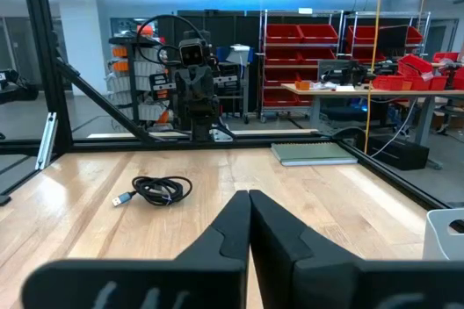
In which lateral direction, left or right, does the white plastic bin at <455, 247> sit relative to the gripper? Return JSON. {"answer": "right"}
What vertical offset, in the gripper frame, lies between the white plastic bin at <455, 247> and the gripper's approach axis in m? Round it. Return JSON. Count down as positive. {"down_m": 0.15}
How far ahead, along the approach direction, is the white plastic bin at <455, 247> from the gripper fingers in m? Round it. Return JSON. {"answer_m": 0.16}
